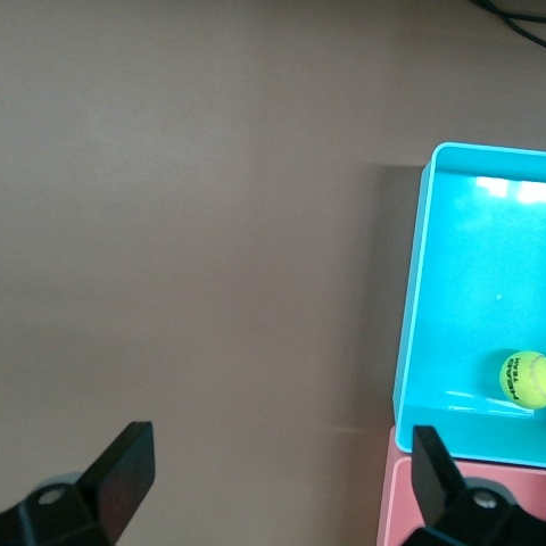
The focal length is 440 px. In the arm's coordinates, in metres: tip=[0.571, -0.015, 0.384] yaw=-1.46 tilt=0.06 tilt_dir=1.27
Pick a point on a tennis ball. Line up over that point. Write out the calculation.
Tennis ball: at (529, 374)
Going straight down, the gripper lands at: (321, 294)
Gap right in the picture ≈ 0.230 m
Gap up in the picture ≈ -0.082 m
Picture right, in the arm's axes = (cos(yaw), sin(yaw)) = (cos(-1.46), sin(-1.46)) = (0.111, -0.994)
Picture up, in the arm's axes = (-sin(yaw), cos(yaw)) = (0.994, 0.111)
Move = gap right × picture right + gap up × picture up = 0.230 × (0.111, -0.994) + (-0.082) × (0.994, 0.111) = (-0.056, -0.238) m
Target = tip + move = (0.571, -0.015) + (-0.056, -0.238) = (0.515, -0.253) m
Length of the move = √((-0.056)² + (-0.238)²) = 0.244 m
Already lined up (within 0.02 m)? 0.244 ≥ 0.02, so no
